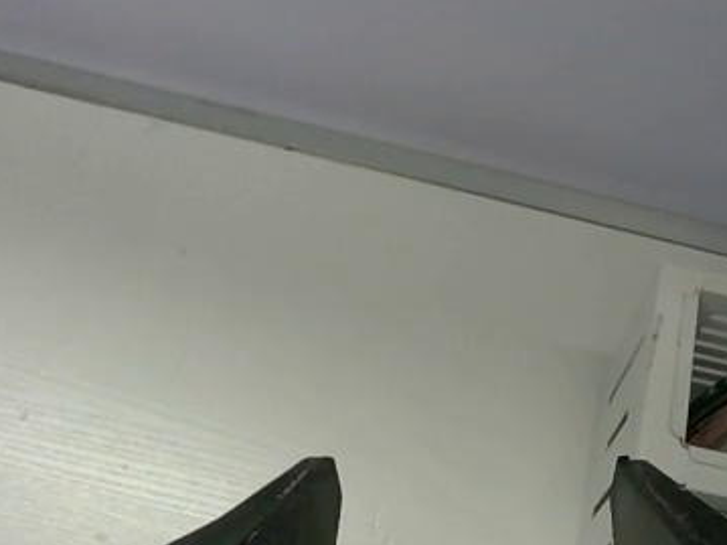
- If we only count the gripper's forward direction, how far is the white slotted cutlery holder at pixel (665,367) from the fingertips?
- About 5.4 in along the axis.
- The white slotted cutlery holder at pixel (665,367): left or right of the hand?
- Hmm, right.
